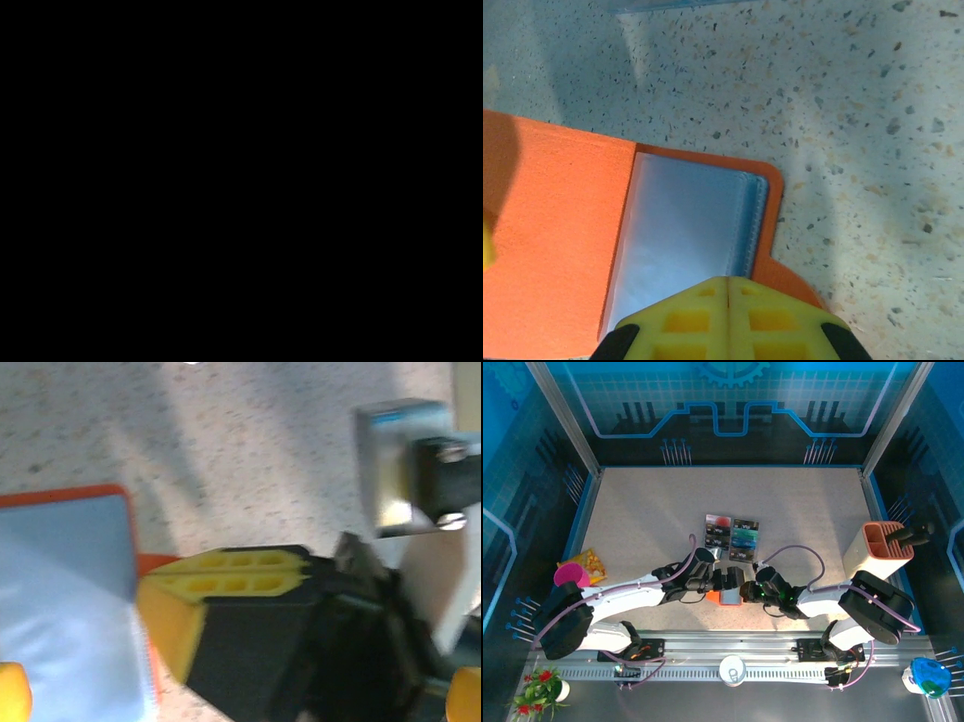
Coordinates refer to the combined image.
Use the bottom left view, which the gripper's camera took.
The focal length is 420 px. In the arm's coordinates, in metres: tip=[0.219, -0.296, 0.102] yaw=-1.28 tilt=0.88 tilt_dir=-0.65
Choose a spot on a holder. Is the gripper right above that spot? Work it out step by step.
Holder: pixel (46, 621)
Where the gripper would land: (78, 627)
Offset right in the picture ≈ -0.011 m
Offset up in the picture ≈ 0.003 m
Picture right, in the arm's axes = (cos(yaw), sin(yaw)) = (cos(-1.28), sin(-1.28)) = (0.287, -0.958)
Picture up, in the arm's axes = (-sin(yaw), cos(yaw)) = (0.958, 0.287)
Move = offset right · picture right + offset up · picture up = -0.011 · (0.287, -0.958) + 0.003 · (0.958, 0.287) = (0.000, 0.011) m
New position = tip + move = (0.219, -0.296) + (0.000, 0.011) = (0.219, -0.285) m
Length of the move = √(0.000² + 0.011²) = 0.011 m
Lined up (within 0.02 m)? 0.011 < 0.02, so yes
